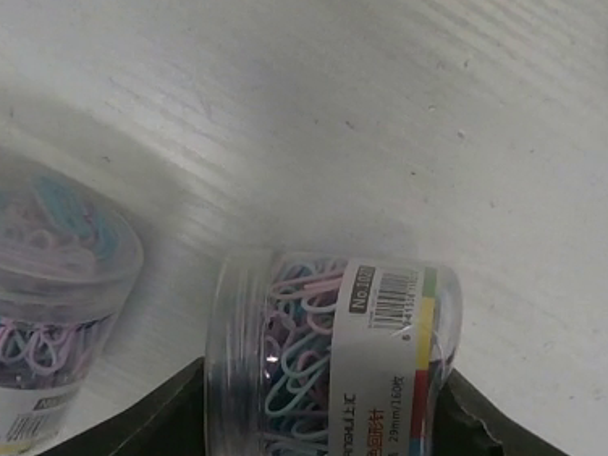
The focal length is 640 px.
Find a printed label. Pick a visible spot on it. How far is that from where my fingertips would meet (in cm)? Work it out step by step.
Where the fingertips would meet: pixel (324, 373), depth ≈ 14.9 cm
Printed label: pixel (385, 304), depth ≈ 13.3 cm
Forward = object depth − fingertip depth = 13.3 − 14.9 = -1.6 cm
Right of the fingertips ≈ 1.3 cm
Down from the fingertips ≈ -1.6 cm
Distance = √(forward² + right² + down²) = √((-1.6)² + 1.3² + (-1.6)²) = 2.6 cm
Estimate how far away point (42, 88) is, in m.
0.160
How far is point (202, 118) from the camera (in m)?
0.164
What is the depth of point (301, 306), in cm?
13.6
